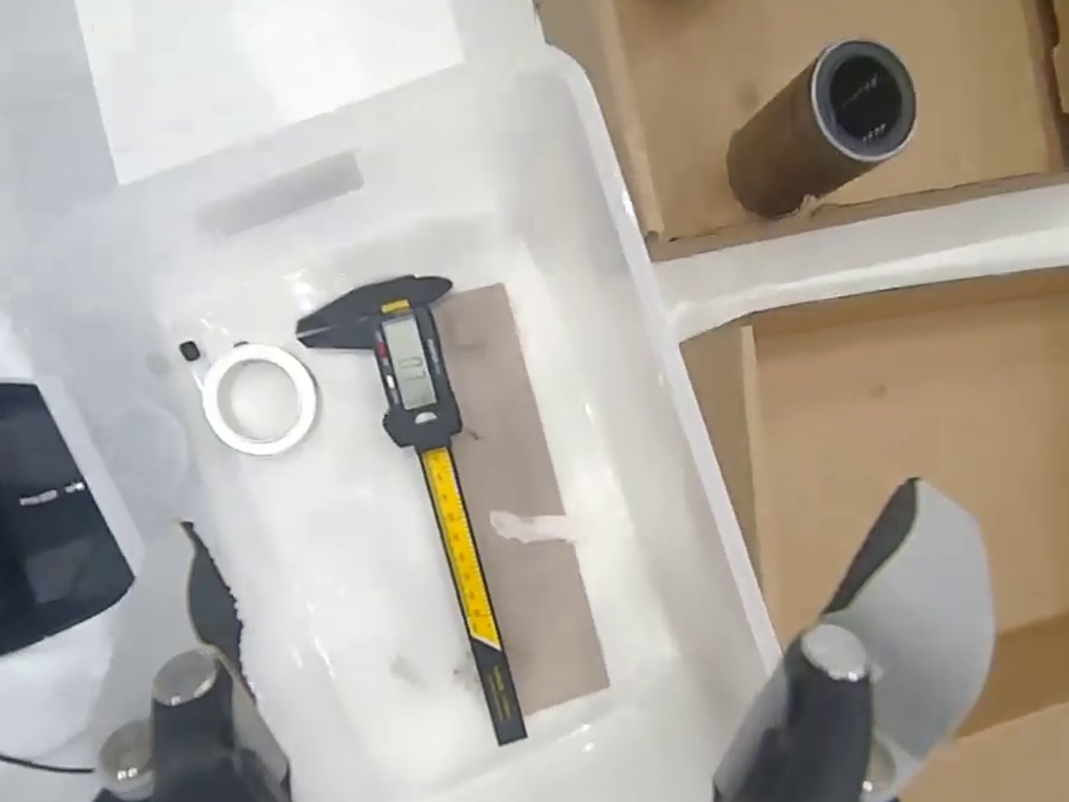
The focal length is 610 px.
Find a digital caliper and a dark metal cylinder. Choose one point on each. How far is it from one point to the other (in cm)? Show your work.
Digital caliper: at (443, 481), depth ≈ 28.7 cm
Dark metal cylinder: at (825, 127), depth ≈ 23.2 cm
Gap in the image plane ≈ 20.9 cm
Depth gap = 28.7 - 23.2 = 5.5 cm
Total distance = √(gap in the image plane² + depth gap²) = √(20.9² + 5.5²) = 21.6 cm
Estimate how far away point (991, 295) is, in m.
0.306
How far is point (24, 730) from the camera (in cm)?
65.3
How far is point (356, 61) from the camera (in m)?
0.268
